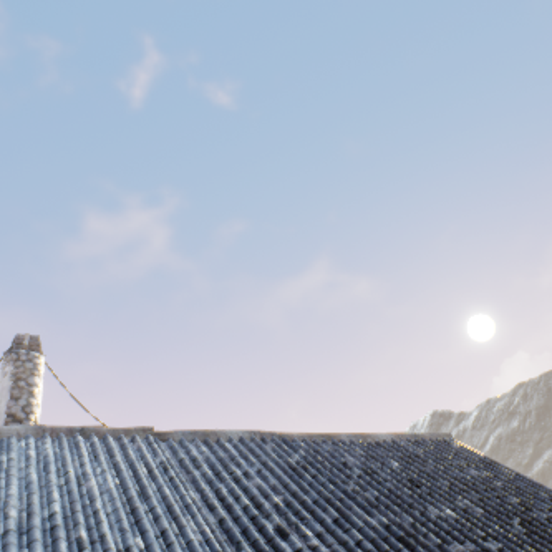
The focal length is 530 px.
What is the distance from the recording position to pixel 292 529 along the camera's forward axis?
228 inches

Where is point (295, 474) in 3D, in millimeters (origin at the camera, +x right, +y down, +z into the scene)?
(332, 2754, 7318)

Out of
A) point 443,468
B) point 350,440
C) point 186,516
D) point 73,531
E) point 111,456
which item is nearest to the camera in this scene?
point 73,531

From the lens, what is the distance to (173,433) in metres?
8.03

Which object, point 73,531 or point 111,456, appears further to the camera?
point 111,456

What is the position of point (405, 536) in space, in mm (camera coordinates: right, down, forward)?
(1497, 2954, 5863)

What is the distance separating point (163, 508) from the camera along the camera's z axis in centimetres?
582

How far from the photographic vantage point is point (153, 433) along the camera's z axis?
790cm

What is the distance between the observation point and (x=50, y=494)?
5.71 meters

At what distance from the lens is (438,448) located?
9.51m

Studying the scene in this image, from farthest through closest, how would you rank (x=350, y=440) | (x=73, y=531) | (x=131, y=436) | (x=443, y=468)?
(x=350, y=440)
(x=443, y=468)
(x=131, y=436)
(x=73, y=531)

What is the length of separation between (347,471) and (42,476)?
391cm

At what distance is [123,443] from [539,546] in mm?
5433

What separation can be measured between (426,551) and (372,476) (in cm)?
197

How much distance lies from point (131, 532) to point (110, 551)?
1.50 ft

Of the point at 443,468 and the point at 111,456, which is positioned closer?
the point at 111,456

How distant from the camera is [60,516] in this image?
5.32m

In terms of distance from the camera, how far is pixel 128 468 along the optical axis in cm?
672

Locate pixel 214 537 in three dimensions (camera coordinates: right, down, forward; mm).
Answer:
(-556, 2599, 5362)

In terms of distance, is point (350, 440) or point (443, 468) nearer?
point (443, 468)

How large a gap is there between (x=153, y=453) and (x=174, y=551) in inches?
95.6

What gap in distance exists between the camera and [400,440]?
9.66 meters

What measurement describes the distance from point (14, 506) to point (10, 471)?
0.80 m
